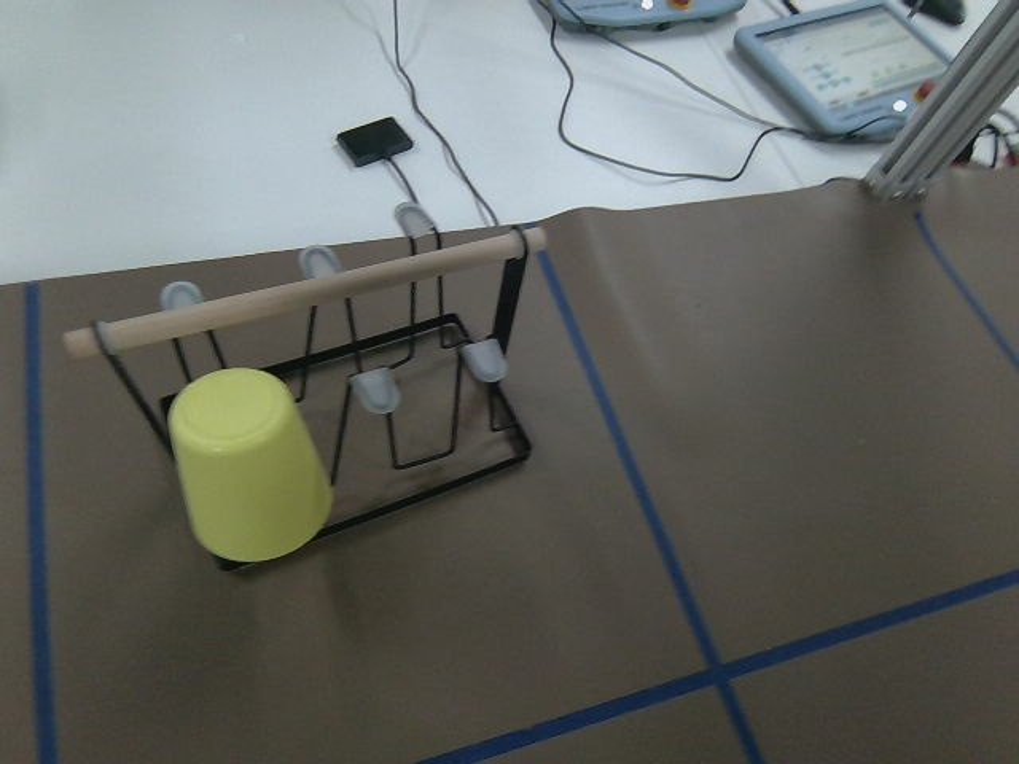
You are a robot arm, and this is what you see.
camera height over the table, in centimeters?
About 49.8 centimeters.
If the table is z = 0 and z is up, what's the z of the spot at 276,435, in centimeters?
About 16.2 centimeters.
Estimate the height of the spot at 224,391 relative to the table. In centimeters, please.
About 16.1 centimeters.
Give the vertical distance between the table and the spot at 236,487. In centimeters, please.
About 14.4 centimeters.
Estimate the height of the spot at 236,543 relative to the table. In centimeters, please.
About 10.4 centimeters.
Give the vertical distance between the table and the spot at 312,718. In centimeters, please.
About 0.0 centimeters.
